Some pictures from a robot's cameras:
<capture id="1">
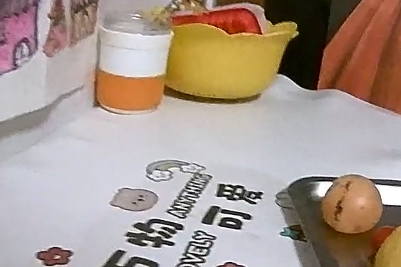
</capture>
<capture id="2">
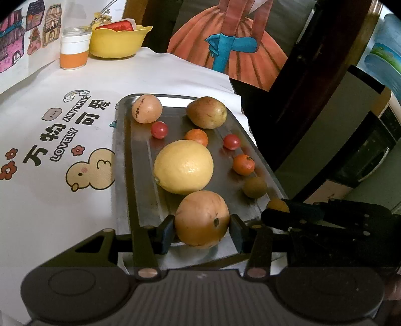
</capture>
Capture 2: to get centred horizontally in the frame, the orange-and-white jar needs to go right.
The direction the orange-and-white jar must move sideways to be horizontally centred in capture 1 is right.
